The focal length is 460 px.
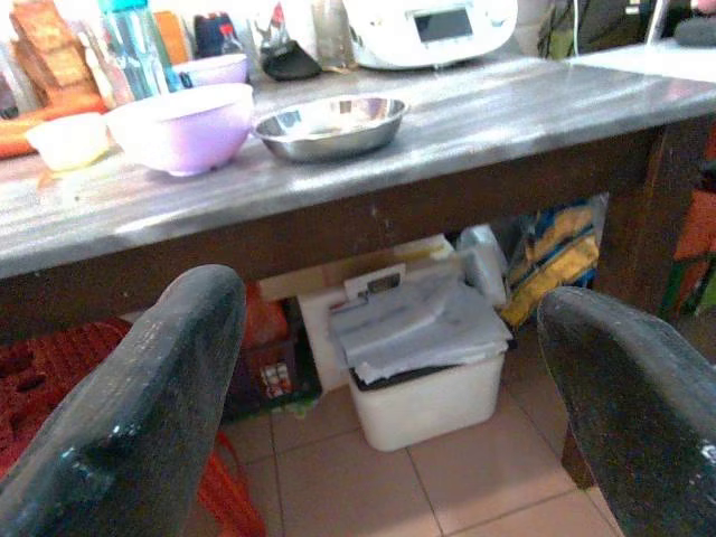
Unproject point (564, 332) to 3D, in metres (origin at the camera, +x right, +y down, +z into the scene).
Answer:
(0.040, 0.013, 0.091)

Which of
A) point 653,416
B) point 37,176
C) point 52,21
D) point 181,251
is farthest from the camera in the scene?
point 52,21

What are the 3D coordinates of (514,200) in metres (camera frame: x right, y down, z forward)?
(0.155, -0.068, 0.465)

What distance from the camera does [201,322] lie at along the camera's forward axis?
75 millimetres

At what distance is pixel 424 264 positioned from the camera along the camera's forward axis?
40.06 inches

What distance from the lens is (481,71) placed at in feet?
2.312

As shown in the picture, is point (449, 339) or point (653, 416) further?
point (449, 339)

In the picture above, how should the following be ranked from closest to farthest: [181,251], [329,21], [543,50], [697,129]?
[181,251]
[697,129]
[329,21]
[543,50]

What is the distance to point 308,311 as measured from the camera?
0.996 metres

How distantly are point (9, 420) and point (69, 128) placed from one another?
362 millimetres

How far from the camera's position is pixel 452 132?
1.459 feet

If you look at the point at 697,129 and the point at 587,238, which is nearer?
the point at 697,129

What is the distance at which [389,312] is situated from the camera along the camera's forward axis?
0.952m

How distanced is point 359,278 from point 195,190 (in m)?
0.583

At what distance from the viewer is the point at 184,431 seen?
0.228 ft

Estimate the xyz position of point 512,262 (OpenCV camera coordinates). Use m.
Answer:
(0.341, -0.011, 1.032)

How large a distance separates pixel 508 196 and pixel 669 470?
1.387ft

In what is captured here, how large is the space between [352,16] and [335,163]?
458 mm

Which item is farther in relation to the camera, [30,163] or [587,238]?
[587,238]

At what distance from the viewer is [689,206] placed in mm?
528

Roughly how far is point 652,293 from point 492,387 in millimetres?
430

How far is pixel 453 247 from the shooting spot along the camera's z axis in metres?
1.080

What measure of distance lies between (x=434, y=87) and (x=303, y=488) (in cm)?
80.8
